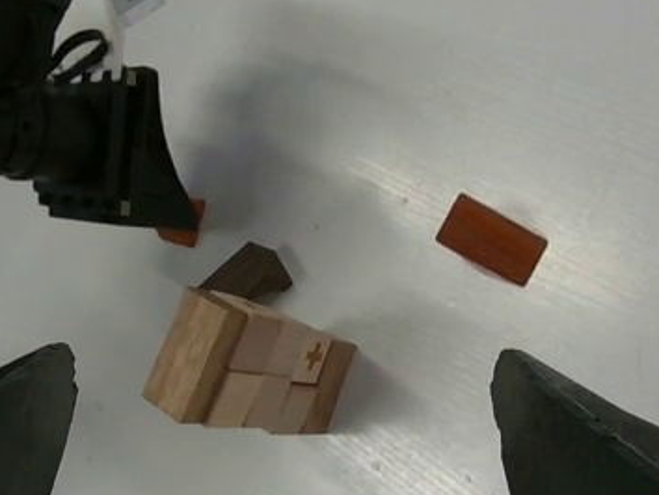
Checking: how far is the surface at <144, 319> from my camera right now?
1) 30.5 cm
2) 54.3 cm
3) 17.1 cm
2)

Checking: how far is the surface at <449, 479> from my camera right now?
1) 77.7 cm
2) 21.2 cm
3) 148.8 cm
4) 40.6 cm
4)

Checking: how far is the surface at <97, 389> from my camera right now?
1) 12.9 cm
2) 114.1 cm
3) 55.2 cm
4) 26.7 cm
3)

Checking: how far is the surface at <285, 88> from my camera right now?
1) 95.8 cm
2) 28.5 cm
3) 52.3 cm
3)

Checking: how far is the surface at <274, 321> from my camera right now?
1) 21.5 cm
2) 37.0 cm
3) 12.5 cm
2)

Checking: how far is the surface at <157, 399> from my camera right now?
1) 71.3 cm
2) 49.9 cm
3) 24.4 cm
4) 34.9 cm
4)

